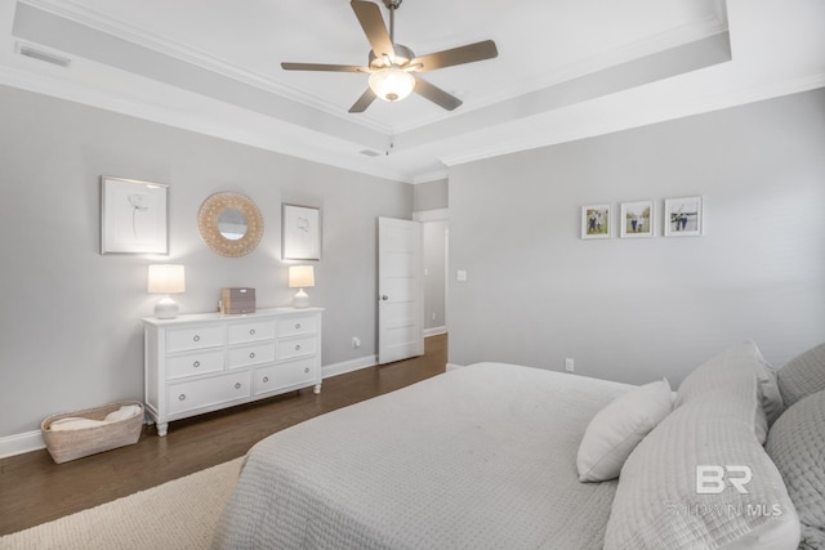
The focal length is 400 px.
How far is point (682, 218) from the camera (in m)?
3.148
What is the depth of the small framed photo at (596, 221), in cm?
359.2
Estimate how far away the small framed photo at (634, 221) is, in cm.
337.5
